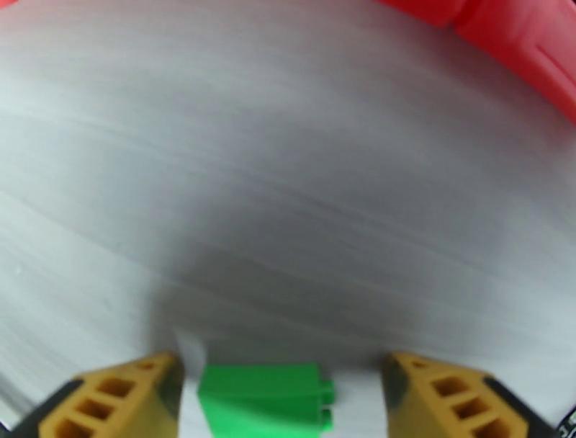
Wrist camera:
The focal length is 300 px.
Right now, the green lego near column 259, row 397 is 1.6 centimeters from the gripper tips.
